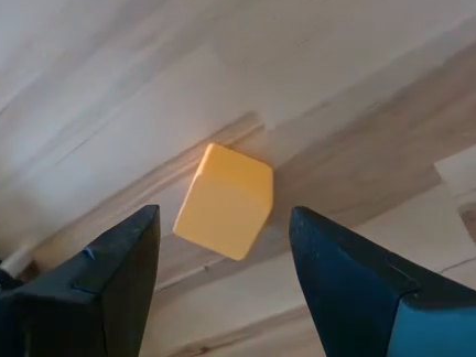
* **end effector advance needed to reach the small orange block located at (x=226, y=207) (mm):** 15
